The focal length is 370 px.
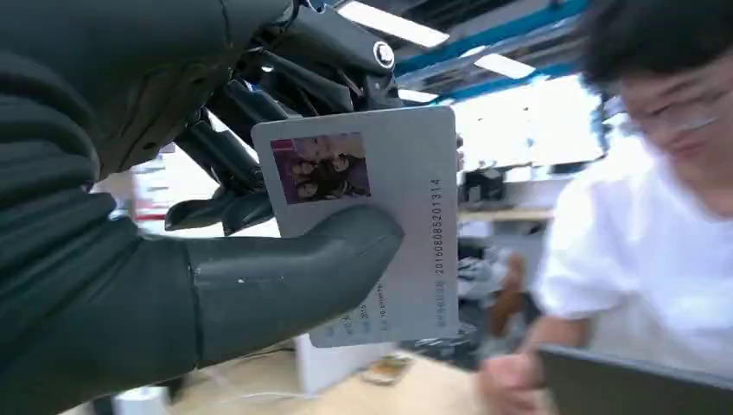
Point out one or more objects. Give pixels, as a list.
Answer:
- white card (411,190)

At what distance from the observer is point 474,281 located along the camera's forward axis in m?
1.846
